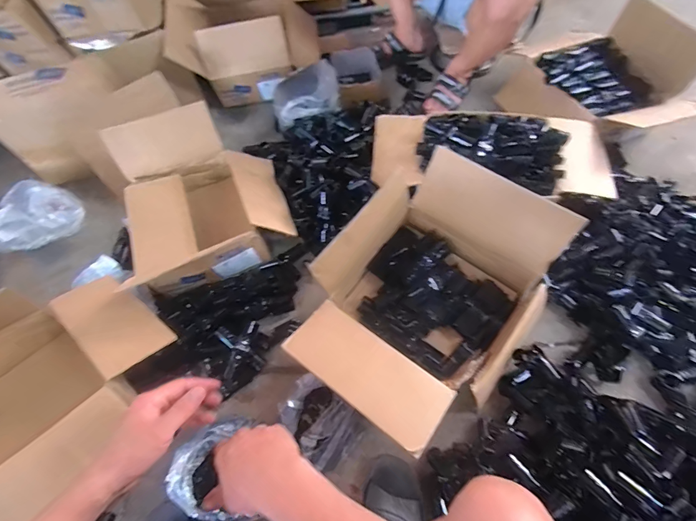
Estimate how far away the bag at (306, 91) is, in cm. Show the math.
Opposite edges: (273, 107), (338, 81)
Real span ≈ 21.1 cm
Span in the image = sqrt((338 - 273)^2 + (107 - 81)^2) = 70 px
Focal length ≈ 370 px
Distance = focal length * real span / span in the image = 370 * 21.1 / 70 = 111.5 cm
